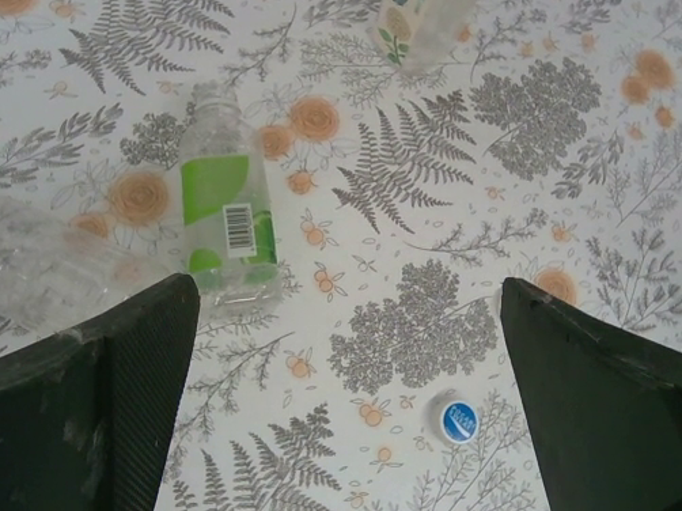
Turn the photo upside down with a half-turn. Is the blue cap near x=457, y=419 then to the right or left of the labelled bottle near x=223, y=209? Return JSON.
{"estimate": "left"}

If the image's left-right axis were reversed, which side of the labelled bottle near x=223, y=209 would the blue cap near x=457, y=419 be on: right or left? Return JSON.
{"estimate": "left"}

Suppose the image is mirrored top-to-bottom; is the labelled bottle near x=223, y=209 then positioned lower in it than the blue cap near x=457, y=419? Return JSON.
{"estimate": "yes"}

